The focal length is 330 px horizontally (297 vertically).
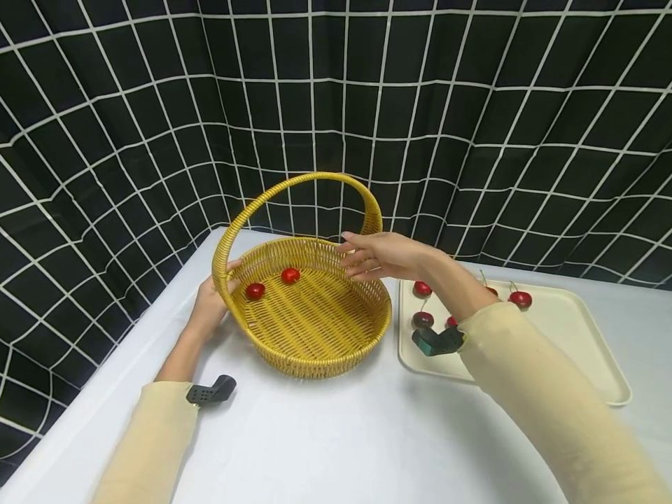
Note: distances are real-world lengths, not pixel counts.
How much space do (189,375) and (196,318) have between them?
8.2cm

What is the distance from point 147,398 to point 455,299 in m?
0.370

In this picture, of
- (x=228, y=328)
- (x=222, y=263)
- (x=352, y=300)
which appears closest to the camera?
(x=222, y=263)

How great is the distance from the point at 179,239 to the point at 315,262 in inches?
12.00

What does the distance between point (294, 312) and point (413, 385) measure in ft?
0.708

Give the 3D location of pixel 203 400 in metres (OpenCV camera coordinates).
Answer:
(-0.164, 0.204, 0.399)

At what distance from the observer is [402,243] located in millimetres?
416

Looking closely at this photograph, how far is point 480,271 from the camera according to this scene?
614 millimetres

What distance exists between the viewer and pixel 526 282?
60.8cm

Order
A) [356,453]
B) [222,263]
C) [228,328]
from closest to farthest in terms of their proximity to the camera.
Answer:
[222,263] < [356,453] < [228,328]

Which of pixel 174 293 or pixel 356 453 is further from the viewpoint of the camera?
pixel 174 293

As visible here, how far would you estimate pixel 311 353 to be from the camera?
495mm

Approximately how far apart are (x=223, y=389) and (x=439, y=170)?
49.2cm

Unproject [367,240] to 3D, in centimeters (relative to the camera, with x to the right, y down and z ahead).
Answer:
(4.0, -1.6, 44.0)

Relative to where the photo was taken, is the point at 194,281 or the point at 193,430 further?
the point at 194,281

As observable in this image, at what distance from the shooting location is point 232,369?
47.8 cm

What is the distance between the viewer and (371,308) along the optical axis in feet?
1.836

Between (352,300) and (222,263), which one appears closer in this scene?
(222,263)

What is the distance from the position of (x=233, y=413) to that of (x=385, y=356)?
0.229 metres

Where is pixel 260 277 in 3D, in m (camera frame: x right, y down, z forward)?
(-0.137, 0.050, 0.596)

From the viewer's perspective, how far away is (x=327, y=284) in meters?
0.604

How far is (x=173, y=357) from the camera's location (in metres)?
0.410

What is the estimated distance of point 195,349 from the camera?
0.431 metres
